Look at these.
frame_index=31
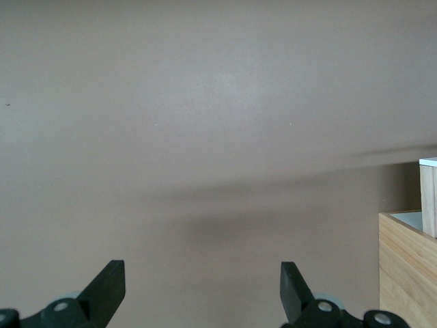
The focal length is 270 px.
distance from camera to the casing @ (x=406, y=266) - 18.9 inches.
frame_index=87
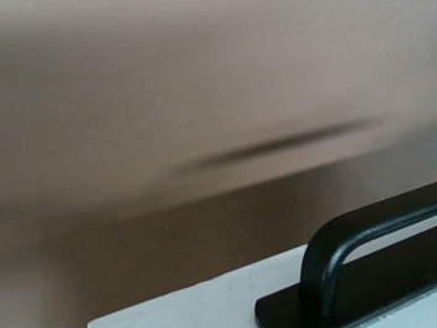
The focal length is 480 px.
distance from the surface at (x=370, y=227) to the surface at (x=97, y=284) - 7.5 inches.
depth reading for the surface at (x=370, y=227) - 7.8 inches.
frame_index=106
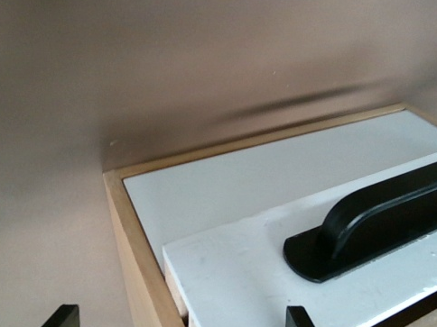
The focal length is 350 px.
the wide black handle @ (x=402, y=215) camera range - 8.0 inches.
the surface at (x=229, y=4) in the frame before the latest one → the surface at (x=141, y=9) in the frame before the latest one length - 2.3 inches.
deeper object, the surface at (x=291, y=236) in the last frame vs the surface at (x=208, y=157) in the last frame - The surface at (x=208, y=157) in the last frame.
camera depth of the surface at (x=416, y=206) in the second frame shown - 8.4 inches.
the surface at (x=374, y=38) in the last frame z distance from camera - 13.4 inches.
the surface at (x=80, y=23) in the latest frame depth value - 8.4 inches.
